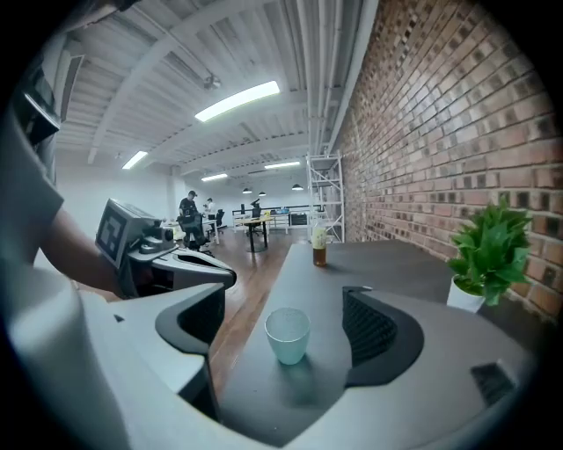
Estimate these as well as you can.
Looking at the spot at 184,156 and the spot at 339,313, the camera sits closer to the spot at 339,313.
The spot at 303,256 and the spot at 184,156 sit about 5.0 m from each other.
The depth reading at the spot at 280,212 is 4.5 m.
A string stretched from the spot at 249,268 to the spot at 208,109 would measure 2.5 m.
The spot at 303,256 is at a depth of 0.7 m.
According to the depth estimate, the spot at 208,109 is 1.2 m from the camera.
